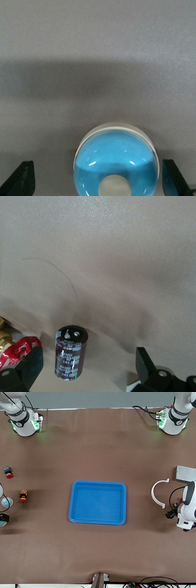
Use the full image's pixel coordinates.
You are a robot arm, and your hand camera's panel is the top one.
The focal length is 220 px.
L/R of the blue bell seen at (x=117, y=176) w.r.t. gripper ... Right.
